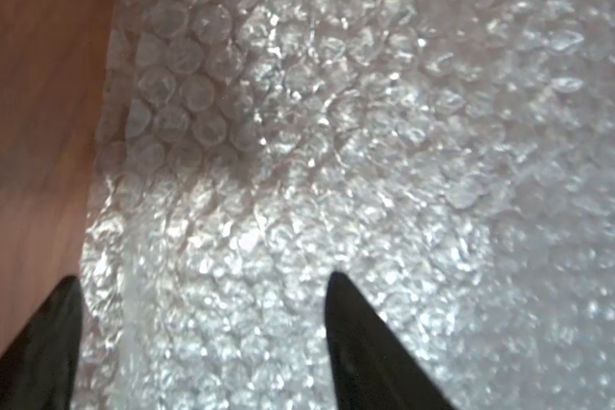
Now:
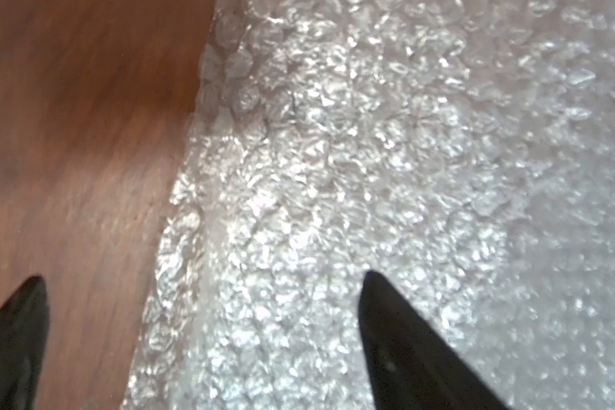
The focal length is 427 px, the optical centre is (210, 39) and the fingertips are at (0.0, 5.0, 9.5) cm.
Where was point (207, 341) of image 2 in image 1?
[149, 354]
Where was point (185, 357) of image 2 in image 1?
[121, 372]
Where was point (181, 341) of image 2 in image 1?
[117, 354]
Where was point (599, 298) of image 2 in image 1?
out of view
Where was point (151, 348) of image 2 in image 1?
[86, 361]
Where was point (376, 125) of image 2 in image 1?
[318, 111]
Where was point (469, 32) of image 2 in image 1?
out of view
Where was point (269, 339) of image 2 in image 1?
[218, 351]
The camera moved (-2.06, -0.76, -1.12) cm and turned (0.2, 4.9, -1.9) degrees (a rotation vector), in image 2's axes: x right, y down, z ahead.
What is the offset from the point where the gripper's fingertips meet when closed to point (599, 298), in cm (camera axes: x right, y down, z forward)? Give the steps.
Same point in image 1: out of view, so can't triangulate
Depth by eye ~ 16.6 cm
Right of the camera ~ 15.2 cm
Down from the camera ~ 9.4 cm
Offset = (right, down, depth) - fingertips = (15.2, 9.4, 16.6) - (0.0, 5.0, 9.5) = (15.2, 4.4, 7.1) cm
Between the fingers? no
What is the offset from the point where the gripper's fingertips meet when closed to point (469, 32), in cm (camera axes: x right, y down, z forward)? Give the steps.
Same point in image 1: out of view, so can't triangulate
Depth by eye ~ 13.3 cm
Right of the camera = (x - centre x) * depth / focal length = (469 - 210) * 13.3 / 427 = 8.1 cm
Down from the camera = (y - centre y) * depth / focal length = (32 - 39) * 13.3 / 427 = -0.2 cm
Offset = (right, down, depth) - fingertips = (8.1, -0.2, 13.3) - (0.0, 5.0, 9.5) = (8.1, -5.2, 3.8) cm
Between the fingers? no
